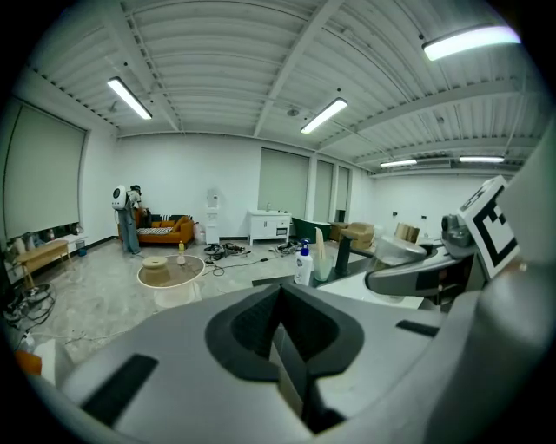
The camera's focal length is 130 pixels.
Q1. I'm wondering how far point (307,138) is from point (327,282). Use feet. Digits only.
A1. 11.4

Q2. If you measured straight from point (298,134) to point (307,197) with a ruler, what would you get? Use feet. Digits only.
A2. 5.5

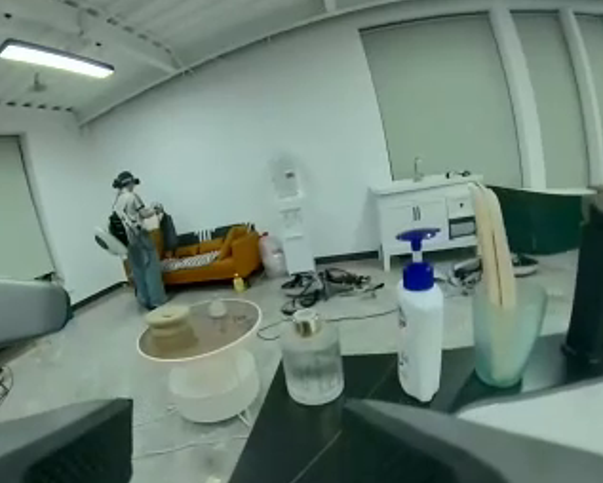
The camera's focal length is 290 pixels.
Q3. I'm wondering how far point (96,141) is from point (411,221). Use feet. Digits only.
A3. 13.2

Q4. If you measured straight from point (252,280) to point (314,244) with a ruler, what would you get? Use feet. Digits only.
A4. 2.6

